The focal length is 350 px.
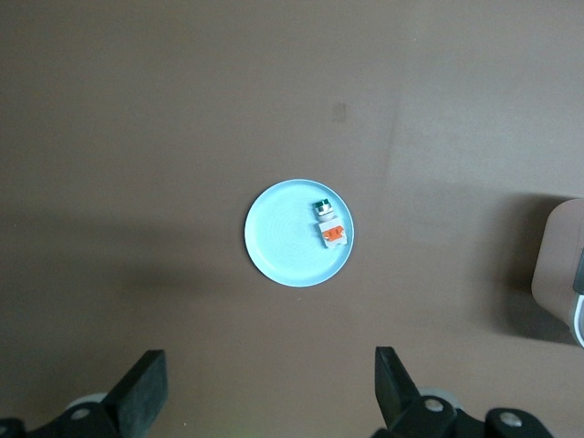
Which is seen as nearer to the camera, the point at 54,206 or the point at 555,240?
the point at 555,240

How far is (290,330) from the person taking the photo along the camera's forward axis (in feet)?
2.092

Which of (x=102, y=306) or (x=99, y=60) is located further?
(x=102, y=306)

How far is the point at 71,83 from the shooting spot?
591 millimetres

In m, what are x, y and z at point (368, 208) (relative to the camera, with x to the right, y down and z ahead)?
(0.125, -0.025, 0.607)

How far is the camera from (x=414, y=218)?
607 mm

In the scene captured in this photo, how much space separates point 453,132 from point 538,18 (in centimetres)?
21.7

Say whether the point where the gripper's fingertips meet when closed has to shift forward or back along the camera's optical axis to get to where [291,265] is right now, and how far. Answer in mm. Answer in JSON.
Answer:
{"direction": "forward", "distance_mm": 454}

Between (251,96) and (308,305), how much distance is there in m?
0.373

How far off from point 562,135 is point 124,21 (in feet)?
2.460

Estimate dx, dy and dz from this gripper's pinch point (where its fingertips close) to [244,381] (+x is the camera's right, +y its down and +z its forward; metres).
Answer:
(-0.084, 0.232, 0.489)

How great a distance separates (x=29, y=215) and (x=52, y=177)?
82 mm

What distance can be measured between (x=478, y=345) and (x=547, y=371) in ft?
0.448

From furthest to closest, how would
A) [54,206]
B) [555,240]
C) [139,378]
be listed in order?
[54,206] > [555,240] > [139,378]

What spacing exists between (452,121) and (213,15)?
0.430 metres

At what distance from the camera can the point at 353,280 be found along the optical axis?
62.3 centimetres

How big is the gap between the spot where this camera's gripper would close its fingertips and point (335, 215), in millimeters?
438

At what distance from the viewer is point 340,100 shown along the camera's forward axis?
1.920 ft

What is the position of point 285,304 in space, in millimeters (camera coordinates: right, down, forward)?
(-18, 145, 631)

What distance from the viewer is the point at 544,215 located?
0.601m

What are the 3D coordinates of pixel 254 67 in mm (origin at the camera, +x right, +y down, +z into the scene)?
(-68, -256, 581)

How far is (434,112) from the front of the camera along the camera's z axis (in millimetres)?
584

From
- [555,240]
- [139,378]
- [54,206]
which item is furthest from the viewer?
[54,206]

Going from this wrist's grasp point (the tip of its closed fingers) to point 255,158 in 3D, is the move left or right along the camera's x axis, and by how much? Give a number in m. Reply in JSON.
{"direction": "left", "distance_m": 0.058}

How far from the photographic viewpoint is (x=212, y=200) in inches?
24.04

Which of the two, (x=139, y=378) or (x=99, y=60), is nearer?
(x=139, y=378)

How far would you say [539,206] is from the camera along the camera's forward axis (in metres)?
0.599
